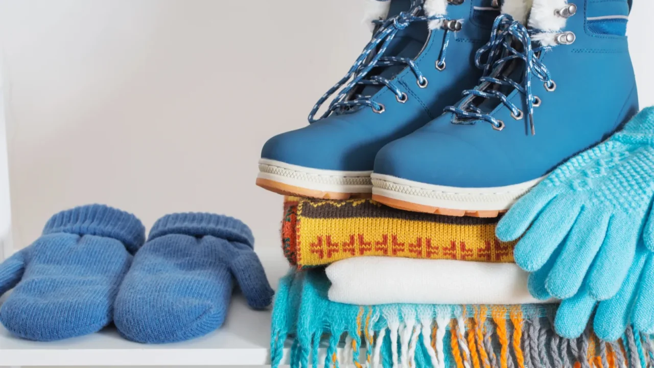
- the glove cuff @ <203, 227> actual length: 98 millimetres
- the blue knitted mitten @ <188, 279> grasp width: 108 millimetres
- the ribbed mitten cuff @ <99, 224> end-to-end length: 94 millimetres
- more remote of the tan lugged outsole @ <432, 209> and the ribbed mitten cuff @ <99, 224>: the ribbed mitten cuff
